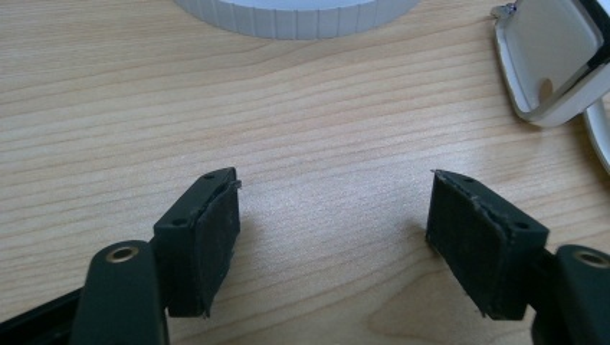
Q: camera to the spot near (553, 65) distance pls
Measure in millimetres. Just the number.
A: 114
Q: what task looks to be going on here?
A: Unclear, the gripper is open and holding nothing
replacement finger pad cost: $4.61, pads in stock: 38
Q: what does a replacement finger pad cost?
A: A replacement finger pad costs $4.61.
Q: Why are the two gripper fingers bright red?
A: They aren't red, both gripper fingers are black.
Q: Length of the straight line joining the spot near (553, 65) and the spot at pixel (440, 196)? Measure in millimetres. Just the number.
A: 77
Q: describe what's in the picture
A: Two dark gripper fingers are open over a light wood-grain surface, with part of a round white ribbed-edge object at the top and a pale grey and white item at the upper right.
